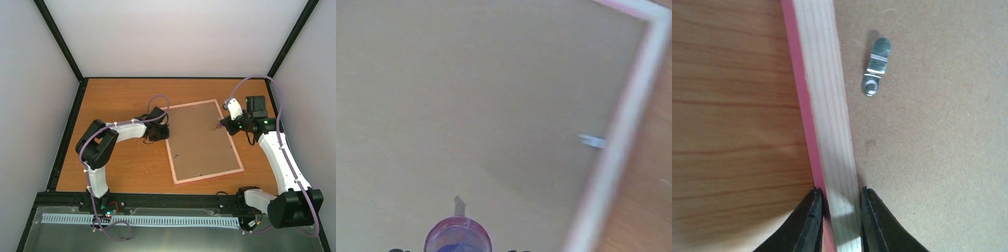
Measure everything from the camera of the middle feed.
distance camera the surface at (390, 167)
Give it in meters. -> Approx. 0.294m
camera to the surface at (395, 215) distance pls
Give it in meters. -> Approx. 0.285m
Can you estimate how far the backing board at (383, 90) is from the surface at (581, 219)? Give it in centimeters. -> Approx. 17.9cm
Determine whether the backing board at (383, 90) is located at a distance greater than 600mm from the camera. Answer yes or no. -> No
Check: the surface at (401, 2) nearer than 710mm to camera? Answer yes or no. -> Yes
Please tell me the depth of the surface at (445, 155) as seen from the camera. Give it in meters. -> Approx. 0.302m
